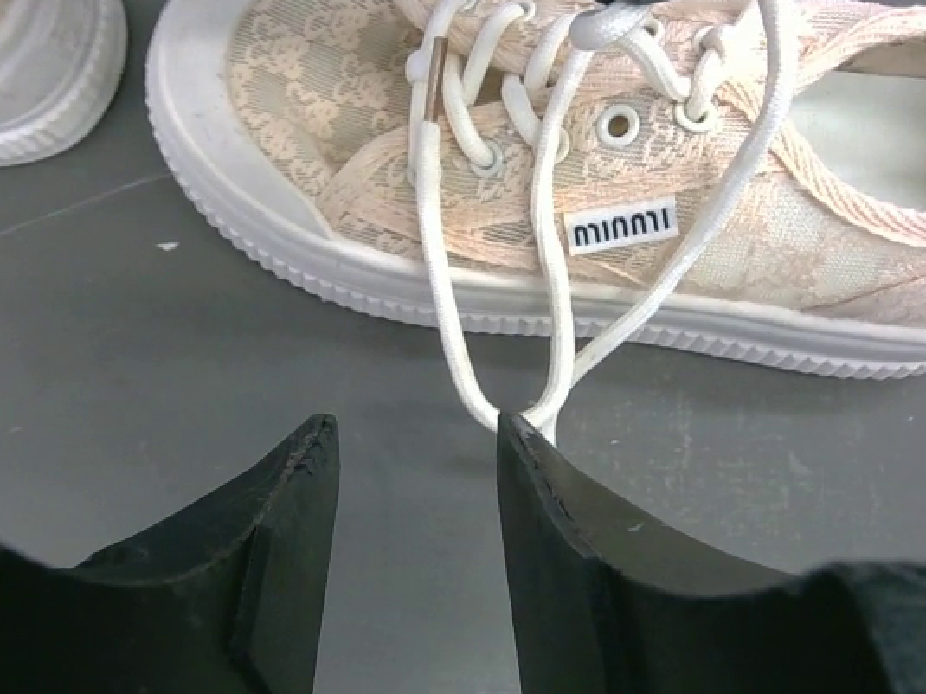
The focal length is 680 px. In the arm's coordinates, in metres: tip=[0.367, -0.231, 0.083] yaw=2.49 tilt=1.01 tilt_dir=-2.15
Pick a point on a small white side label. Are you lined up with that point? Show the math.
Small white side label: at (596, 231)
Spot straight below the gripper: (442, 433)
Error right in the image: about 0.041 m
Error up in the image: about 0.045 m
Image right, in the arm's axes = (cos(yaw), sin(yaw)) = (cos(2.49), sin(2.49)) = (-0.795, 0.606)
Image up, in the arm's axes = (-sin(yaw), cos(yaw)) = (-0.606, -0.795)
Move = error right * image right + error up * image up = 0.041 * (-0.795, 0.606) + 0.045 * (-0.606, -0.795) = (-0.060, -0.011) m
Goal = tip + move = (0.367, -0.231) + (-0.060, -0.011) = (0.307, -0.242) m
Distance to move = sqrt((-0.060)^2 + (-0.011)^2) = 0.061 m
Lined up (within 0.02 m)? 0.061 >= 0.02, so no
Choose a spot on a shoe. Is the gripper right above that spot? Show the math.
Shoe: at (634, 184)
Spot straight below the gripper: (442, 433)
Error right in the image: about 0.049 m
Error up in the image: about 0.053 m
Image right, in the arm's axes = (cos(yaw), sin(yaw)) = (cos(2.49), sin(2.49)) = (-0.795, 0.606)
Image up, in the arm's axes = (-sin(yaw), cos(yaw)) = (-0.606, -0.795)
Move = error right * image right + error up * image up = 0.049 * (-0.795, 0.606) + 0.053 * (-0.606, -0.795) = (-0.071, -0.012) m
Goal = tip + move = (0.367, -0.231) + (-0.071, -0.012) = (0.296, -0.243) m
Distance to move = sqrt((-0.071)^2 + (-0.012)^2) = 0.072 m
Lined up (within 0.02 m)? 0.072 >= 0.02, so no
